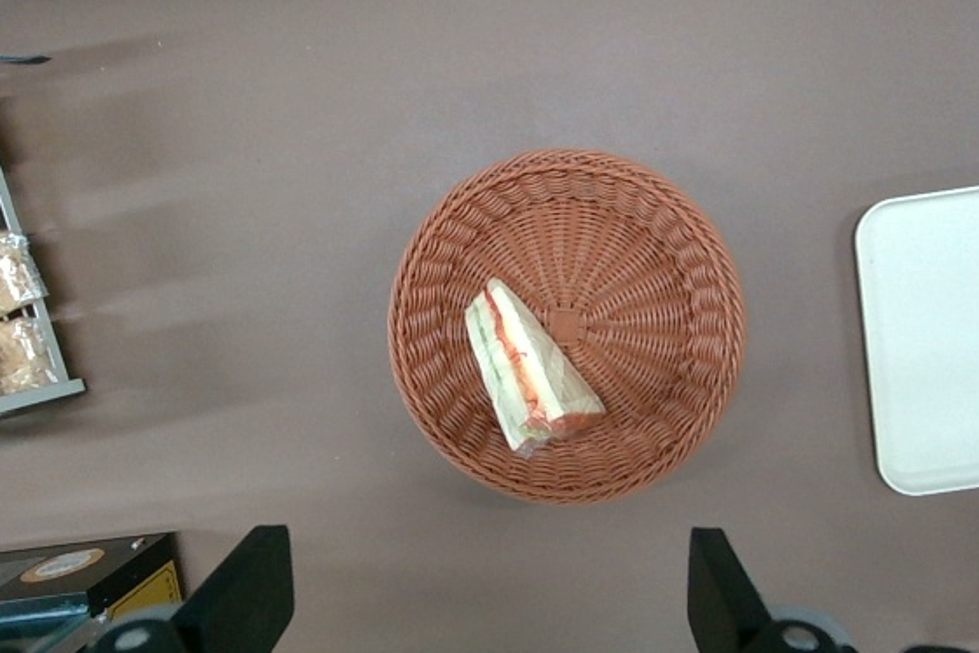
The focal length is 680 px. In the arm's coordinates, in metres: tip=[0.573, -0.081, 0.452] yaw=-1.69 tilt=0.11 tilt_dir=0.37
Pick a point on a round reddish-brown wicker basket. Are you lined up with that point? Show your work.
Round reddish-brown wicker basket: at (623, 269)
Where the gripper would land: (553, 355)
Error right in the picture ≈ 0.059 m
Error up in the picture ≈ 0.068 m
Picture right, in the arm's axes = (cos(yaw), sin(yaw)) = (cos(-1.69), sin(-1.69)) = (-0.119, -0.993)
Picture up, in the arm's axes = (-sin(yaw), cos(yaw)) = (0.993, -0.119)
Move = error right · picture right + error up · picture up = 0.059 · (-0.119, -0.993) + 0.068 · (0.993, -0.119) = (0.061, -0.067) m
Goal = tip + move = (0.573, -0.081) + (0.061, -0.067) = (0.634, -0.148) m
Length of the move = √(0.061² + (-0.067)²) = 0.091 m
Lined up (within 0.02 m)? 0.091 ≥ 0.02, so no
